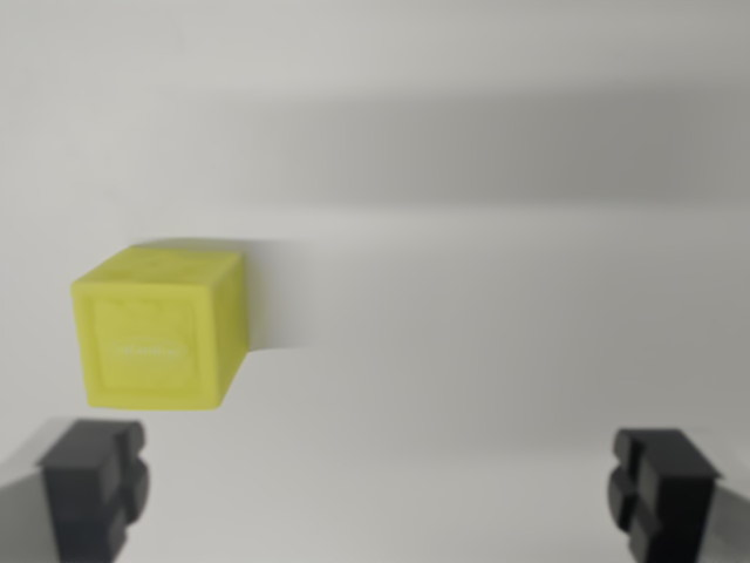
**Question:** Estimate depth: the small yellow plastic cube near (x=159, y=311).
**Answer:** Around 24 cm.

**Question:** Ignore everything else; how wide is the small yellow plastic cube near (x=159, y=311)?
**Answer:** Around 7 cm.

